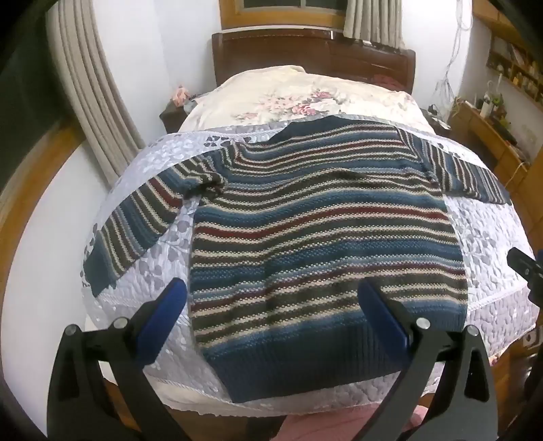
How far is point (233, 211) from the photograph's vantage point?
1.228 feet

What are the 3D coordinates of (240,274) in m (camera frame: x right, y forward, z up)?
(-0.047, 0.299, -0.076)

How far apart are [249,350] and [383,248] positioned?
0.794ft

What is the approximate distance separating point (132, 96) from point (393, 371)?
1934 mm

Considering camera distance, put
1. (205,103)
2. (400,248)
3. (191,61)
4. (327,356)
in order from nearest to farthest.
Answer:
(327,356) → (400,248) → (205,103) → (191,61)

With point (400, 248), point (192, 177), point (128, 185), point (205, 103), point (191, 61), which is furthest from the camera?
point (191, 61)

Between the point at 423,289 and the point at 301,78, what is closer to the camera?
the point at 423,289

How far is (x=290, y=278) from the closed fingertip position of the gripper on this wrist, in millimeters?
157

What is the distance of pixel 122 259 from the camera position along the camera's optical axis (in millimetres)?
302

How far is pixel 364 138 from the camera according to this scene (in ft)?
1.406

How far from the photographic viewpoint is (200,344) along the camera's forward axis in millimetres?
251

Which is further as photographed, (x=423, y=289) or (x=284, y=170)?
(x=284, y=170)

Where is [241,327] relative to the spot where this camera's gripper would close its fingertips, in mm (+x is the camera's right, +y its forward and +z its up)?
(-42, 126, -107)

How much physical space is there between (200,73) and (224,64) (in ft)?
1.015

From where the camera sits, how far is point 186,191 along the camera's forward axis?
0.325 metres

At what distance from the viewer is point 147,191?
0.369 metres

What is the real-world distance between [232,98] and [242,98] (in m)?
0.061

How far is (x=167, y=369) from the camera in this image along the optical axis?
0.825 feet

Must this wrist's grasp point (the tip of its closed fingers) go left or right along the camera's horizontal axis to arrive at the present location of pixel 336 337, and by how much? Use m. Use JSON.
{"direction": "right", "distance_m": 0.081}

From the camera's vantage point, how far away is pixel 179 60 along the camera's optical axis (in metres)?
1.401

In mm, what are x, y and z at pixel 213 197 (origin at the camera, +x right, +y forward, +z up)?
(-109, 374, 46)

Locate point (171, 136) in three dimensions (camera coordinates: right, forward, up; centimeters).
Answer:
(-30.2, 53.8, 25.8)

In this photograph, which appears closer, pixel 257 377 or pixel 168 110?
pixel 257 377

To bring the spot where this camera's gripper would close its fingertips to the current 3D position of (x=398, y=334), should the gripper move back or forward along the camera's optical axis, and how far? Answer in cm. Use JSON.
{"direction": "back", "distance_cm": 6.6}

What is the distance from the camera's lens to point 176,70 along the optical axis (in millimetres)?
1475

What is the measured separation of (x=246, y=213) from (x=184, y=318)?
0.211m

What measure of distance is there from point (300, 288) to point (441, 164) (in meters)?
0.517
